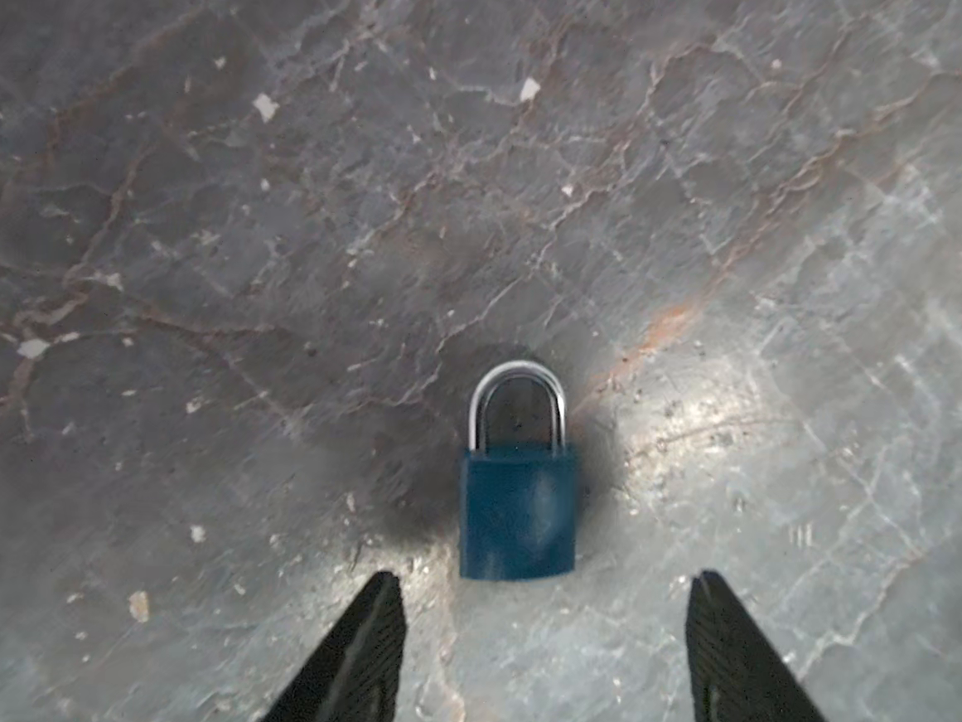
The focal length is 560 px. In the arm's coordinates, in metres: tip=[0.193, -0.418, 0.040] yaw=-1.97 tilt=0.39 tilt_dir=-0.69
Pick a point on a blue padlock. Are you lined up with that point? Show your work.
Blue padlock: pixel (516, 498)
Going straight down, the gripper lands at: (524, 548)
Error right in the picture ≈ -0.001 m
Error up in the picture ≈ 0.009 m
Picture right, in the arm's axes = (cos(yaw), sin(yaw)) = (cos(-1.97), sin(-1.97)) = (-0.389, -0.921)
Picture up, in the arm's axes = (-sin(yaw), cos(yaw)) = (0.921, -0.389)
Move = error right * picture right + error up * picture up = -0.001 * (-0.389, -0.921) + 0.009 * (0.921, -0.389) = (0.009, -0.003) m
Goal = tip + move = (0.193, -0.418) + (0.009, -0.003) = (0.202, -0.421) m
Distance to move = sqrt(0.009^2 + (-0.003)^2) = 0.009 m
Lined up (within 0.02 m)? 0.009 < 0.02, so yes
